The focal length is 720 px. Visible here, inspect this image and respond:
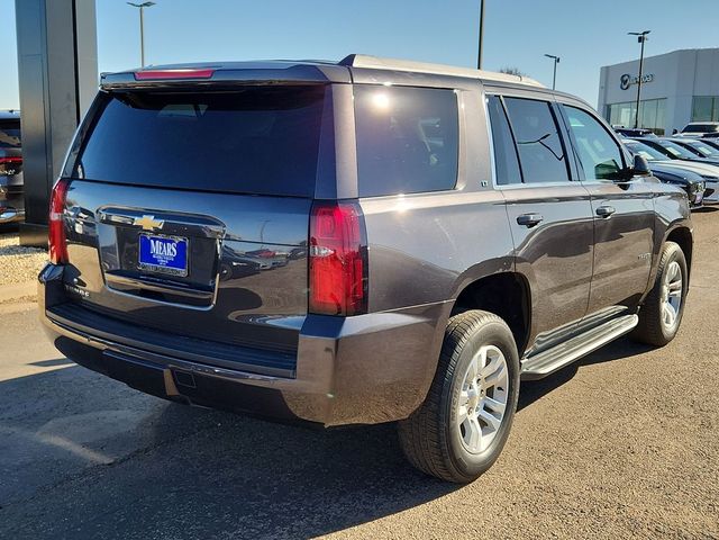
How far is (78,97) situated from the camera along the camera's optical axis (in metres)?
8.58

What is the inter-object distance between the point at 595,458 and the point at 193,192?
2.44 m

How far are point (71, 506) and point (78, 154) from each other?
170 cm

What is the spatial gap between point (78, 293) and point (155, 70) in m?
1.15

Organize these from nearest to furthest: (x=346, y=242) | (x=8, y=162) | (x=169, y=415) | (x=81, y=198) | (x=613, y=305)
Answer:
(x=346, y=242) → (x=81, y=198) → (x=169, y=415) → (x=613, y=305) → (x=8, y=162)

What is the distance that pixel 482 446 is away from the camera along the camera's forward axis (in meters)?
3.53

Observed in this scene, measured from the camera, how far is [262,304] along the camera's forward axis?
290 cm

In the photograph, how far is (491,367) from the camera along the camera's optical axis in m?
3.58

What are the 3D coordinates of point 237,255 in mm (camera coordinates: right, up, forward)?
(-491, 57, 2908)

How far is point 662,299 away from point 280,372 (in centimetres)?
384

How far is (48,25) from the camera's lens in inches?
326

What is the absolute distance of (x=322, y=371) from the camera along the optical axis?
108 inches

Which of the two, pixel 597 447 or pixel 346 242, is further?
pixel 597 447

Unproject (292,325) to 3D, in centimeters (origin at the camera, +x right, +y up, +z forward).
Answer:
(-26, -22, 283)

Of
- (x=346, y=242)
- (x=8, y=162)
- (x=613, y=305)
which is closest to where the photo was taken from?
(x=346, y=242)

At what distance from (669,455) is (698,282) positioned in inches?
207

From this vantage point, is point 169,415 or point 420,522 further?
point 169,415

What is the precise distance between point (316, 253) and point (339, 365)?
0.44 m

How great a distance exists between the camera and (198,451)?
3768 millimetres

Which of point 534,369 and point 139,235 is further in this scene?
point 534,369

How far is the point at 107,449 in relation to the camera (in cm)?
375

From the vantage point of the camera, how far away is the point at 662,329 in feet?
18.5

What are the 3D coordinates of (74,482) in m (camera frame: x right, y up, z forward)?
(-1.34, -1.00, 3.40)
